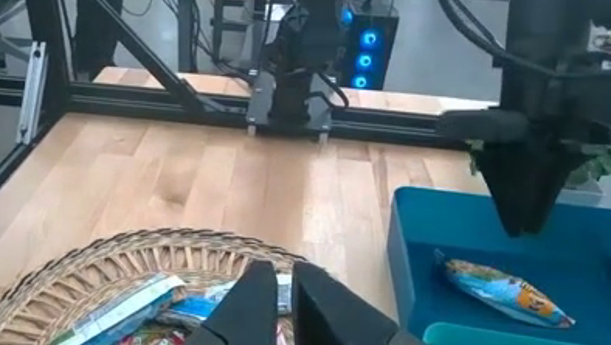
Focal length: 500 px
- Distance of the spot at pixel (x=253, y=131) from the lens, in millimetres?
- Estimated at 779 millimetres.
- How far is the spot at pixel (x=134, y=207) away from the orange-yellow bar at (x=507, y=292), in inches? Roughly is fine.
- My estimate is 16 inches.
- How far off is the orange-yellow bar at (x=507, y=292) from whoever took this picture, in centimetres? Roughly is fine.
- Roughly 50 centimetres from the viewpoint.
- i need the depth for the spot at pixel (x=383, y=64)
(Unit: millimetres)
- It's about 3091 millimetres away.
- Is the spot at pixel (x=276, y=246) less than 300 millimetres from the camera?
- no
